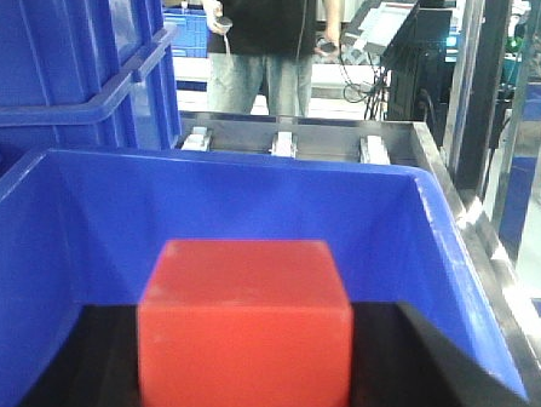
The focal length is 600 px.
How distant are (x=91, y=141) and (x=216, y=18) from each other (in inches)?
66.30

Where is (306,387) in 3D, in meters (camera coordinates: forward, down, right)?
(0.103, 0.031, 0.006)

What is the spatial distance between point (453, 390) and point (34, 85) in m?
0.51

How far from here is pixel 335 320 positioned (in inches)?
3.91

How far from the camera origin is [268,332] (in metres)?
0.10

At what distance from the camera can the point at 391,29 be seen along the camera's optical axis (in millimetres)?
1453

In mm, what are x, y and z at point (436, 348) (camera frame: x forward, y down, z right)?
(96, 23, 26)

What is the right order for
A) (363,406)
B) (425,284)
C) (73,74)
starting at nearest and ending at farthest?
(363,406) < (425,284) < (73,74)

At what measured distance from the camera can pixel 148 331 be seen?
0.320 ft

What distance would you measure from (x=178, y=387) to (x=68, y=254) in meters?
0.50

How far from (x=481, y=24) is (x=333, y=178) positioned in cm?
41.0

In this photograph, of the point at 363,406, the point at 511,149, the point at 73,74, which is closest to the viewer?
the point at 363,406

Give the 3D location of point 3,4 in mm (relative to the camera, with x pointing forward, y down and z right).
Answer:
(484, -165, -221)

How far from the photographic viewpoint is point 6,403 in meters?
0.47

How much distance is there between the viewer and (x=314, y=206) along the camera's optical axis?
532 millimetres

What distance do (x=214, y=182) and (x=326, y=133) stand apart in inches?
20.89

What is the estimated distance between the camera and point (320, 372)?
0.10 meters

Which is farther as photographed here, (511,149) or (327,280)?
(511,149)

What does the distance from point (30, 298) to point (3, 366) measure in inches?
2.43

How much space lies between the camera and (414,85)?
153.8cm

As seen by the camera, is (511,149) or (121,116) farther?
(511,149)

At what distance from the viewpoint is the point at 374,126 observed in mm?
1023

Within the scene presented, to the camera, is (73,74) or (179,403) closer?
(179,403)
